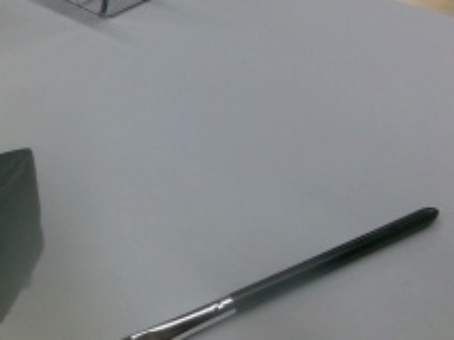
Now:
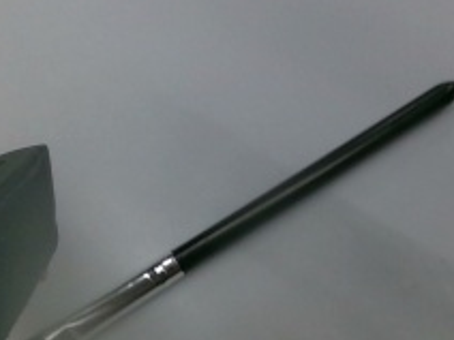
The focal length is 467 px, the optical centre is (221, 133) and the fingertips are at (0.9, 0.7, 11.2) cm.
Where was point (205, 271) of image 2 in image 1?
[251, 314]
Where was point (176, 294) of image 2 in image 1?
[229, 327]
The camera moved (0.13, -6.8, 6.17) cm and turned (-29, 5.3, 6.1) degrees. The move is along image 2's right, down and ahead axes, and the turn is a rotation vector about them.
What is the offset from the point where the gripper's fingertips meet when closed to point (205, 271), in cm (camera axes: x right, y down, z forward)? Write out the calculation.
In image 1: (251, 314)
Lens distortion: small
Without the rotation = (251, 314) rotated by (29, -5.3, -6.1) degrees = (212, 67)
Shift in y = 67 - 271 = -204 px
Pixels from centre = 67 - 133 = -66 px
Depth = (focal length * move down - pixels from centre * move ahead) / shift = (467 * (-6.8) - (-66) * 6.17) / (-204) = (-3175.6 - (-407.22)) / (-204) = -2768.38 / (-204) = 13.6 cm
Right of the camera = (x - centre x) * depth / focal length = (205 - 221) * 13.6 / 467 = -0.5 cm
Down from the camera = (y - centre y) * depth / focal length = (271 - 133) * 13.6 / 467 = 4.0 cm
From the fingertips = (right, down, depth) - fingertips = (-0.5, 4.0, 13.6) - (0.9, 0.7, 11.2) = (-1.4, 3.3, 2.4) cm
Is that point where the fingertips would close? no
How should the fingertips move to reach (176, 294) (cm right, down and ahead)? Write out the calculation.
In image 1: (229, 327)
Lens distortion: small
Without the rotation = (229, 327) rotated by (29, -5.3, -6.1) degrees = (193, 81)
Shift in y = 81 - 294 = -213 px
Pixels from centre = 81 - 133 = -52 px
Depth = (focal length * move down - pixels from centre * move ahead) / shift = (467 * (-6.8) - (-52) * 6.17) / (-213) = (-3175.6 - (-320.84)) / (-213) = -2854.76 / (-213) = 13.4 cm
Right of the camera = (x - centre x) * depth / focal length = (176 - 221) * 13.4 / 467 = -1.3 cm
Down from the camera = (y - centre y) * depth / focal length = (294 - 133) * 13.4 / 467 = 4.6 cm
From the fingertips = (right, down, depth) - fingertips = (-1.3, 4.6, 13.4) - (0.9, 0.7, 11.2) = (-2.2, 3.9, 2.2) cm
Is that point where the fingertips would close? no
